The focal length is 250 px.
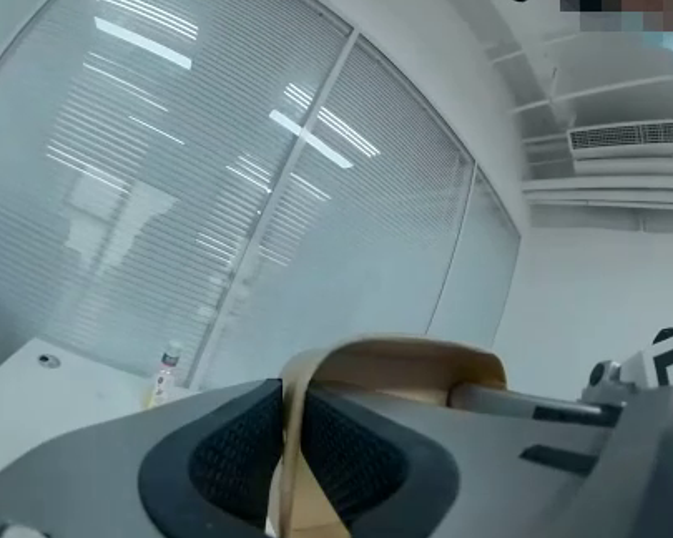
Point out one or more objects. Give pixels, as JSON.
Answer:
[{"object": "air conditioner", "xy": [623, 141]}]

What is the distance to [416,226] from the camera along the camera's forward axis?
1.252m

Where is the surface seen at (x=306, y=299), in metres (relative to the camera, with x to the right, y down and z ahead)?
(-0.112, 0.118, 0.947)

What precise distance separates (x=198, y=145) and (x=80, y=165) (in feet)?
1.197

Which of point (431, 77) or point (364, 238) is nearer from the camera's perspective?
point (364, 238)

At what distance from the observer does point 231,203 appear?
2.419ft

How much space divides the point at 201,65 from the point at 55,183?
0.592 m

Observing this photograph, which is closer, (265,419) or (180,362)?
(265,419)

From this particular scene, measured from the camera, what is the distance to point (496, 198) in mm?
1780

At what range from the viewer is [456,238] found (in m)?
1.473

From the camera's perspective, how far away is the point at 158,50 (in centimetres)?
50.3

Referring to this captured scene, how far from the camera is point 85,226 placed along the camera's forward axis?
1.591 ft

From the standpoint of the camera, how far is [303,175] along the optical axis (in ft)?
2.840

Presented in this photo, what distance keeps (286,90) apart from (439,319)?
4.601 feet

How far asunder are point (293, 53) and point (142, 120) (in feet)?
2.032

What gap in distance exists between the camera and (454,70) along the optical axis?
53.87 inches

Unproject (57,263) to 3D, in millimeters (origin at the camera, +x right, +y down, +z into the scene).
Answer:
(-781, -9, 444)

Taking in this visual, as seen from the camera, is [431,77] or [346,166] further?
[431,77]
